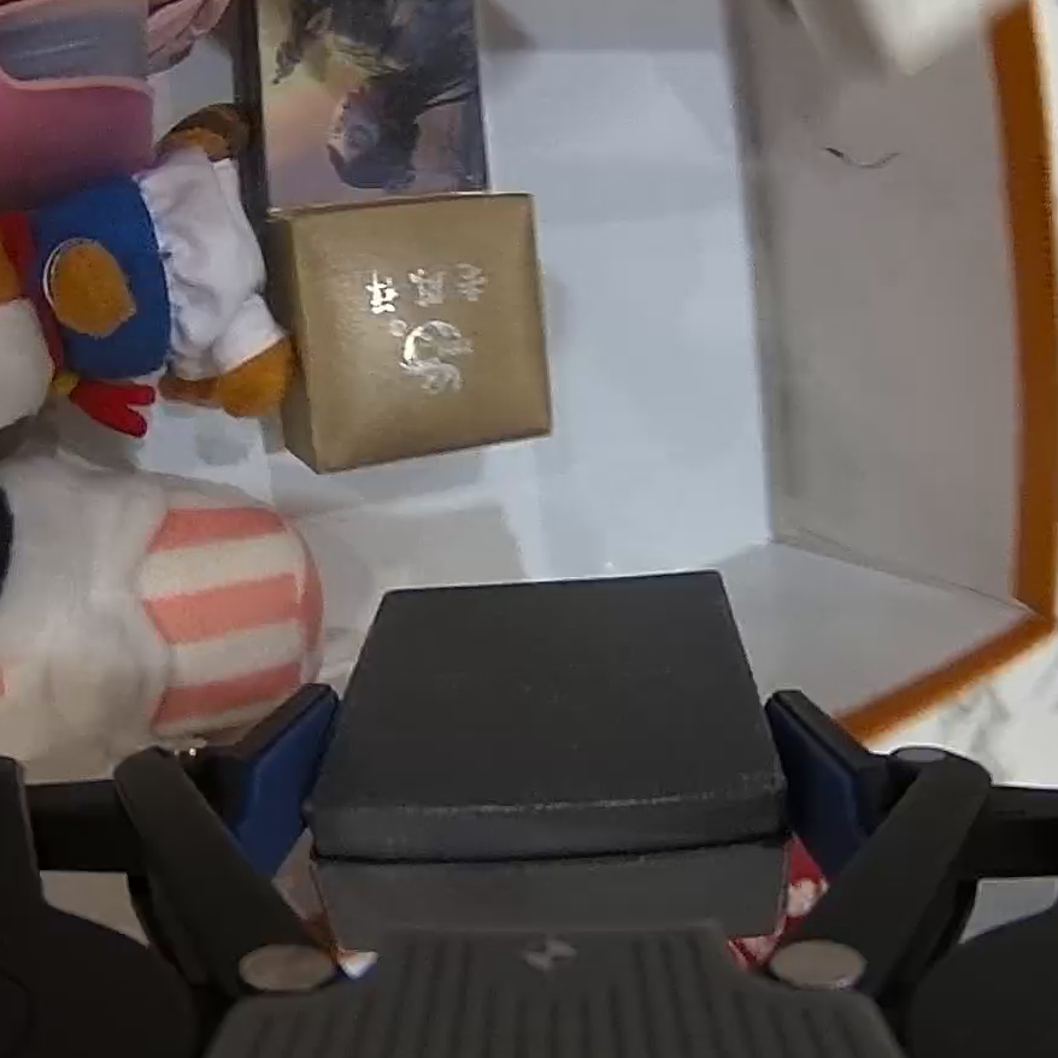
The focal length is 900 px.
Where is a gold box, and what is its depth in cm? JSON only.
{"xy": [415, 331], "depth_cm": 21.3}
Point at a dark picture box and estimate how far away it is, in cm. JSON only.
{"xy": [364, 42], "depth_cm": 20.9}
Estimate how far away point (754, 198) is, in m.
0.296
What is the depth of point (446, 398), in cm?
21.9
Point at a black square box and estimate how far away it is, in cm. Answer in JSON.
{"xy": [553, 704], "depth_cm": 12.2}
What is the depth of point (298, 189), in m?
0.206
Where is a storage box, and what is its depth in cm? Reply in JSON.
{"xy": [1026, 282], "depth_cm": 21.1}
